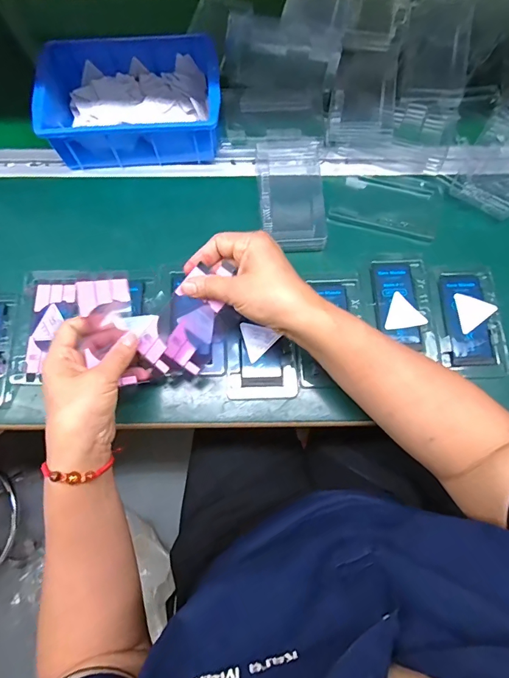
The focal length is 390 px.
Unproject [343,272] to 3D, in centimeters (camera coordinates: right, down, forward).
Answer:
(10.1, -7.6, 44.3)

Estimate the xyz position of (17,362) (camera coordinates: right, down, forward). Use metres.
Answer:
(-0.254, 0.025, 0.416)

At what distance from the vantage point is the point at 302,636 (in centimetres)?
22.3

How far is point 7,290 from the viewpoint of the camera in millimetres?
441

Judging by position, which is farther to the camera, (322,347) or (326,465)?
(326,465)

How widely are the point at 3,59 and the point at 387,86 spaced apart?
626 mm

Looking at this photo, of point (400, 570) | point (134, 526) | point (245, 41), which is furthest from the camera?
point (134, 526)

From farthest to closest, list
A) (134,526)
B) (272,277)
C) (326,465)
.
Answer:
(134,526) → (326,465) → (272,277)

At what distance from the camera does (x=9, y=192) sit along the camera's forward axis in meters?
0.483

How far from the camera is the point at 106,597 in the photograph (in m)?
0.329

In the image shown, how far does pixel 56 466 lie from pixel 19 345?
17.9cm

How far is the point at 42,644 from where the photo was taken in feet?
1.047

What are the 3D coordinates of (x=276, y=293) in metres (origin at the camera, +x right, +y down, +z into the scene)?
(0.018, -0.038, 0.318)

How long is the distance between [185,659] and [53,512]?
0.157 meters

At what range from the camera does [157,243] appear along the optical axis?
45.1 cm

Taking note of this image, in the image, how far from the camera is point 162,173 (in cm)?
48.2

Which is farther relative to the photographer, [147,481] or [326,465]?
[147,481]

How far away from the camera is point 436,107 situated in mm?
460

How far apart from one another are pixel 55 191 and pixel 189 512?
1.537ft

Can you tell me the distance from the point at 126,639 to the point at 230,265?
0.339 metres

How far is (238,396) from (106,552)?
0.600ft

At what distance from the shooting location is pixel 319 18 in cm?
46.2

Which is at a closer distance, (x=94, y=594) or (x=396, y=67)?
(x=94, y=594)
